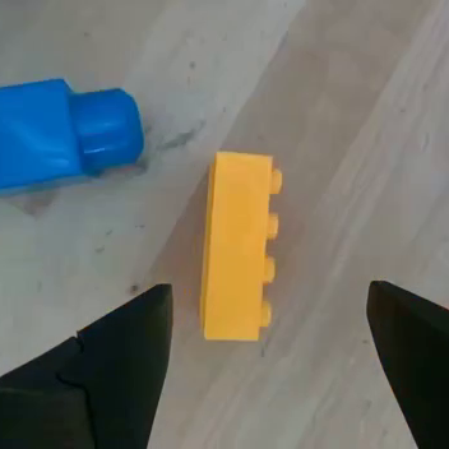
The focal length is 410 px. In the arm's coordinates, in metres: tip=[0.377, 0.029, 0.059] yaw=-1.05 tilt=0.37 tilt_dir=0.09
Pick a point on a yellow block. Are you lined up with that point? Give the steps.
Yellow block: at (237, 263)
Going straight down, the gripper lands at: (245, 278)
Error right in the picture ≈ -0.003 m
Error up in the picture ≈ 0.005 m
Picture right, in the arm's axes = (cos(yaw), sin(yaw)) = (cos(-1.05), sin(-1.05)) = (0.498, -0.867)
Picture up, in the arm's axes = (-sin(yaw), cos(yaw)) = (0.867, 0.498)
Move = error right × picture right + error up × picture up = -0.003 × (0.498, -0.867) + 0.005 × (0.867, 0.498) = (0.003, 0.005) m
New position = tip + move = (0.377, 0.029) + (0.003, 0.005) = (0.380, 0.034) m
Distance to move = √(0.003² + 0.005²) = 0.006 m
Lined up (within 0.02 m)? 0.006 < 0.02, so yes
